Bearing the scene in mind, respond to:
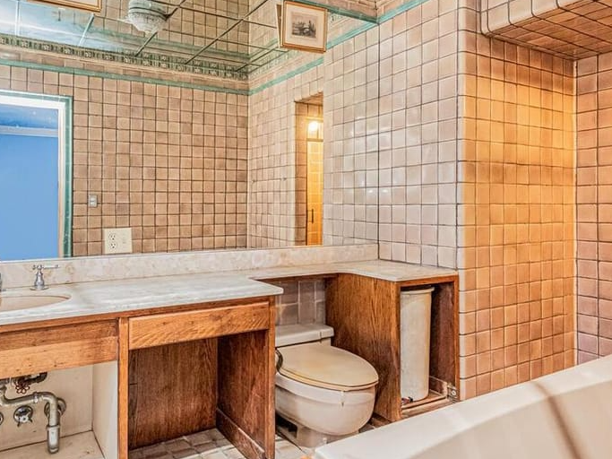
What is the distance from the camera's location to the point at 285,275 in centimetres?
209

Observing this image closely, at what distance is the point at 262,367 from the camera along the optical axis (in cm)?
174

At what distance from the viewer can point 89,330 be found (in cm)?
134

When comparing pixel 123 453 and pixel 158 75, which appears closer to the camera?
pixel 123 453

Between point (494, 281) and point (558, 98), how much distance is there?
1.08m

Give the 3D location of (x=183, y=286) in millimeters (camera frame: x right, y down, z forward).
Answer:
(-464, 213, 1701)

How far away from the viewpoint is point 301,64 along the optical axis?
239 cm

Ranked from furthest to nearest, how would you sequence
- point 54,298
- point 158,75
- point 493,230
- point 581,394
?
point 493,230 > point 158,75 > point 54,298 > point 581,394

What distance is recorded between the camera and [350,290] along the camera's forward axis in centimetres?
227

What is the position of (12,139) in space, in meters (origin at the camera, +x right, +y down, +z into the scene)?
(-1.10, -0.34, 1.62)

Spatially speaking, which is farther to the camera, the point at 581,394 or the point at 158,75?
the point at 158,75

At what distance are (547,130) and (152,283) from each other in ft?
6.98

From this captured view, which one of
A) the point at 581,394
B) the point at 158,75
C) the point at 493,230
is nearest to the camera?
the point at 581,394

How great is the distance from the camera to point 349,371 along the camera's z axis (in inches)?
75.0

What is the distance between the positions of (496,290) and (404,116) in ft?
3.19

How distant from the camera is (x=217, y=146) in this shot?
6.84 ft

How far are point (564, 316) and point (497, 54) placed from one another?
4.71ft

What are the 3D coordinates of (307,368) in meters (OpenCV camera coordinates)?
(0.00, 0.57, 1.91)

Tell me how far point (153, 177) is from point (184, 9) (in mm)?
773

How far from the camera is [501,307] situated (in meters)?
2.35

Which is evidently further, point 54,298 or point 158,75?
point 158,75

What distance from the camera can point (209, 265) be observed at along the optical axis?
2.06 m

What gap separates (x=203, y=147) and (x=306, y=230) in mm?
713
